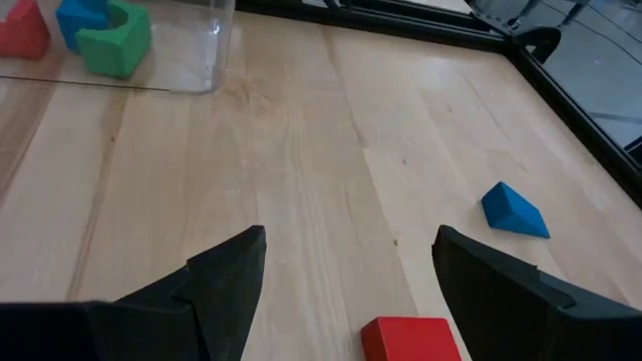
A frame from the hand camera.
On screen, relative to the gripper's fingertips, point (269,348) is lower.
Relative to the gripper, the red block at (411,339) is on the right.
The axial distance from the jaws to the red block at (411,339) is 4 cm.
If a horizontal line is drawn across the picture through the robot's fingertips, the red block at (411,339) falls below it.
